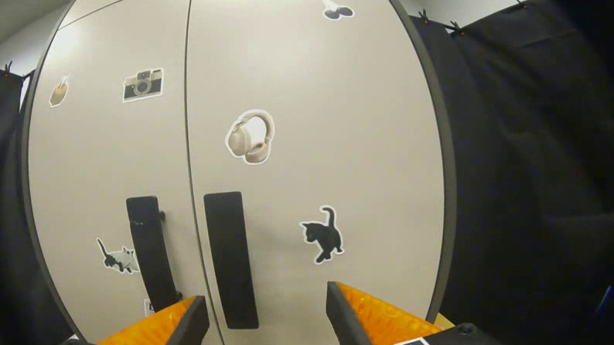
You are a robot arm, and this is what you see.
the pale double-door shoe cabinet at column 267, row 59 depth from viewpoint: 231 mm
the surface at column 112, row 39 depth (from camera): 200 mm
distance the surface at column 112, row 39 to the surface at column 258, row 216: 319 mm
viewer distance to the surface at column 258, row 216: 227 mm
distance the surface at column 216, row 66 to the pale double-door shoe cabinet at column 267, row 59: 54 mm
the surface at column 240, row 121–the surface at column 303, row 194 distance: 100 mm
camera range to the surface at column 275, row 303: 232 mm
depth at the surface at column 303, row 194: 233 mm
